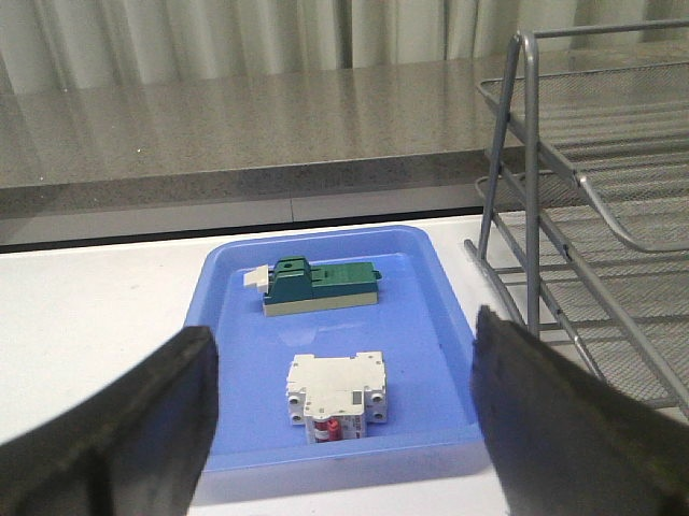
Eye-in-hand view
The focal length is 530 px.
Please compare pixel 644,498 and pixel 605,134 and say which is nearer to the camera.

pixel 644,498

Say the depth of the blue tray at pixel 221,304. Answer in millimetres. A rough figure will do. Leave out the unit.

572

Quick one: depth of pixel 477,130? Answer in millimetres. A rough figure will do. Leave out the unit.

748

